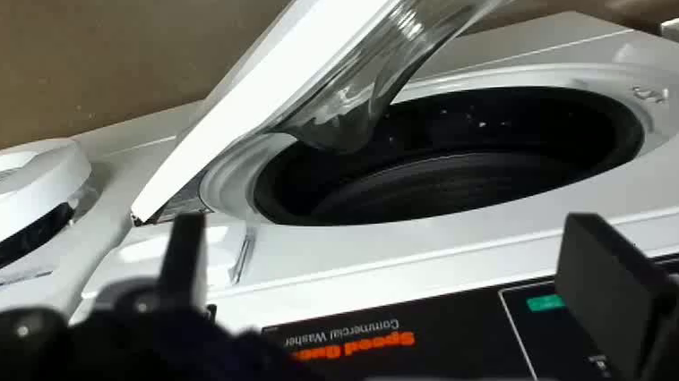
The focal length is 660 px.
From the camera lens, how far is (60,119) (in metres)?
1.342

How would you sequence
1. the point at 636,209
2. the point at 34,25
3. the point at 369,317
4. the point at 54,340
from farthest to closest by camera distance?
the point at 34,25 → the point at 636,209 → the point at 369,317 → the point at 54,340

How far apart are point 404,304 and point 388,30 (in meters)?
0.256

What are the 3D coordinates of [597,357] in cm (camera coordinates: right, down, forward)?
(14.0, 9.2, 38.7)

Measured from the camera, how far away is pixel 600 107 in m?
0.828

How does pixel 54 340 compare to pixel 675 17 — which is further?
pixel 675 17

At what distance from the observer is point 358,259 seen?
52.5cm

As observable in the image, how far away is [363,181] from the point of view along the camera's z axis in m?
1.012

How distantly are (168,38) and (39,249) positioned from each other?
69.6cm

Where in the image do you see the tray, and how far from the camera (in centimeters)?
[221,255], 54.6 centimeters

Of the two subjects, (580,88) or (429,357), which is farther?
(580,88)

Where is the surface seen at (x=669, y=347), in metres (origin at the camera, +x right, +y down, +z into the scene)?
(0.048, 0.023, 0.104)

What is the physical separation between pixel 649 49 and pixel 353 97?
0.464m

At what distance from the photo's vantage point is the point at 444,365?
0.409 m

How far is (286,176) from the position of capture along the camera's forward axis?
88.1cm

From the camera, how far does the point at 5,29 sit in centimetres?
126.8

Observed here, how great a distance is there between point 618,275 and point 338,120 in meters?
0.618

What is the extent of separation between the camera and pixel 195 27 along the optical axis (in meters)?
1.290
